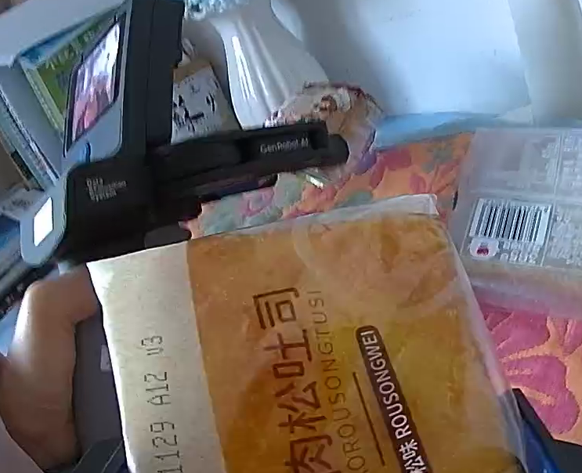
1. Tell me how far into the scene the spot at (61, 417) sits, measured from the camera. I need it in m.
~0.180 m
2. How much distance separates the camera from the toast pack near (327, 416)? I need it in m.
~0.086 m
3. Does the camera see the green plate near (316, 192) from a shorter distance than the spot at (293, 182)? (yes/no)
not in view
